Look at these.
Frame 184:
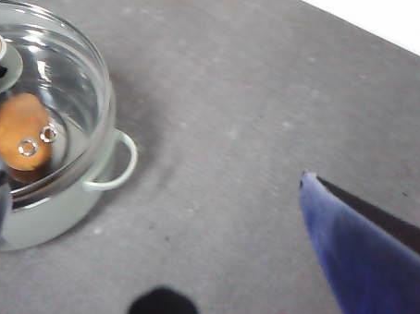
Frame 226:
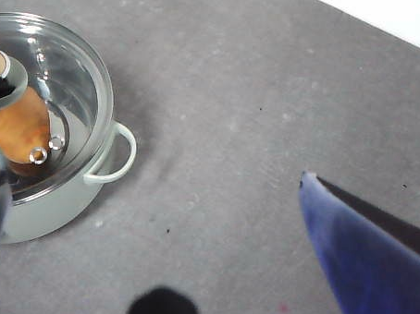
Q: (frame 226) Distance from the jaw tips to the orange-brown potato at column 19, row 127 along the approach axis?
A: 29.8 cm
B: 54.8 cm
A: A: 29.8 cm
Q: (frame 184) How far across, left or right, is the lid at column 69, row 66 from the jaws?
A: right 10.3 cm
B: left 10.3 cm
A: B: left 10.3 cm
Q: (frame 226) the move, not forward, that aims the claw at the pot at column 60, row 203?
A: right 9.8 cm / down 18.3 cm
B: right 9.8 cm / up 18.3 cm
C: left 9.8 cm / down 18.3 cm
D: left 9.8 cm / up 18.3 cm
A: C: left 9.8 cm / down 18.3 cm
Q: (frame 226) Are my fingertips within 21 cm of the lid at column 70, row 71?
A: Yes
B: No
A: B: No
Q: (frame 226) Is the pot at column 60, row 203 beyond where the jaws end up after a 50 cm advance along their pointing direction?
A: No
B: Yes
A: A: No
